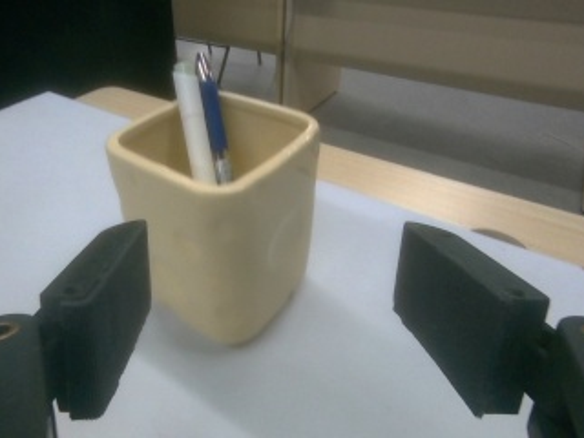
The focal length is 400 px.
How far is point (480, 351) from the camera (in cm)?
7.2
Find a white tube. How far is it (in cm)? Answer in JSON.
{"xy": [183, 75], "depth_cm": 20.0}
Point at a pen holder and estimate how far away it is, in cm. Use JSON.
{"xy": [229, 232], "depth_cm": 16.5}
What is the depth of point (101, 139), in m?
0.424
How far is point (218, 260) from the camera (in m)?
0.176
